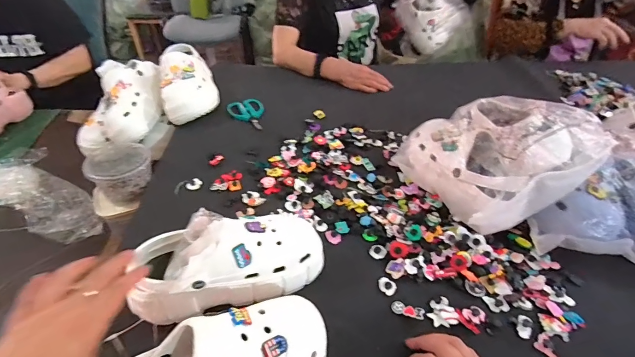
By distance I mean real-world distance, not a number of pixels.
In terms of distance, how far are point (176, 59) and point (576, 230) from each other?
83.5cm

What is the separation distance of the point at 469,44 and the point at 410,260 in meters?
1.036

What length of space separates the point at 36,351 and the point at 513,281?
54.6 centimetres

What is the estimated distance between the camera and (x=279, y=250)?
0.457m

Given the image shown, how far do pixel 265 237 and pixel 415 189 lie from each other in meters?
0.314

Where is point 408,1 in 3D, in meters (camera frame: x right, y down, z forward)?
(0.308, -0.600, 1.186)

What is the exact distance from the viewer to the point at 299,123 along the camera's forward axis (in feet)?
2.639

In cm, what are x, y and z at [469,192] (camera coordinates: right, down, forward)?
(23.2, 2.2, 53.4)

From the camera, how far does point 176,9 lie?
7.506 ft

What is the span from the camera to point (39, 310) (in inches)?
11.15

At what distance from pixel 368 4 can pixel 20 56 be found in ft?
3.798

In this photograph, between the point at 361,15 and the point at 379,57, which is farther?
the point at 379,57

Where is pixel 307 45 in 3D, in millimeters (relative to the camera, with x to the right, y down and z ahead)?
(-33, -446, 1172)

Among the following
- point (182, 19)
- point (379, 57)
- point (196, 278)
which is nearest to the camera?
point (196, 278)

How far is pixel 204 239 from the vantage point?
0.405 metres

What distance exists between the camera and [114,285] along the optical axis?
1.070 ft

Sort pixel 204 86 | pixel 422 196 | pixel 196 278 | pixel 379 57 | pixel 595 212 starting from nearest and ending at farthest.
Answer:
pixel 196 278 < pixel 595 212 < pixel 422 196 < pixel 204 86 < pixel 379 57

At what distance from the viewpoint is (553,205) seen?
1.749 feet

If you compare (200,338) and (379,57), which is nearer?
(200,338)

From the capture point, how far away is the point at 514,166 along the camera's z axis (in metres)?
0.502

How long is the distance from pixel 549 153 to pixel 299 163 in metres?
0.415

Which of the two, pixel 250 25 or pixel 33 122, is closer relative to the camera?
pixel 33 122

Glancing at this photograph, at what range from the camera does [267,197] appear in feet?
2.062
